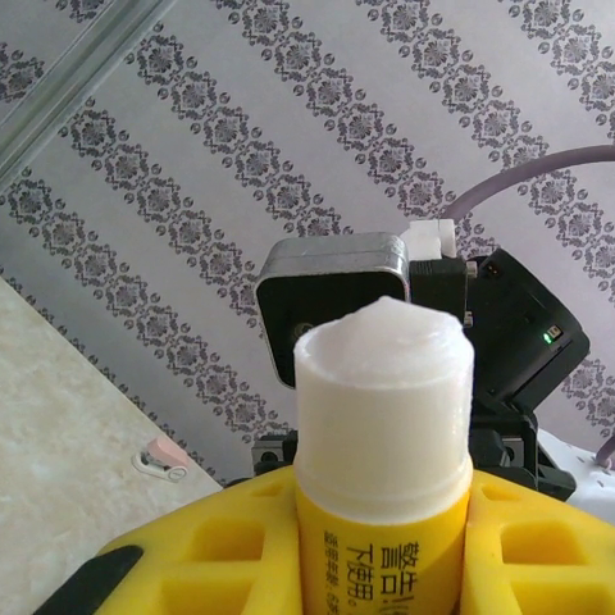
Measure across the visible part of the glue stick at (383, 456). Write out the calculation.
True size ≈ 2.3 cm
Endpoints: (296, 455), (469, 457)
Size in pixels = √((469 − 296)² + (457 − 455)²) = 173 px
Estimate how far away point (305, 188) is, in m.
0.69
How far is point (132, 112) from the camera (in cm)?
66.8
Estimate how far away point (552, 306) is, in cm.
22.8
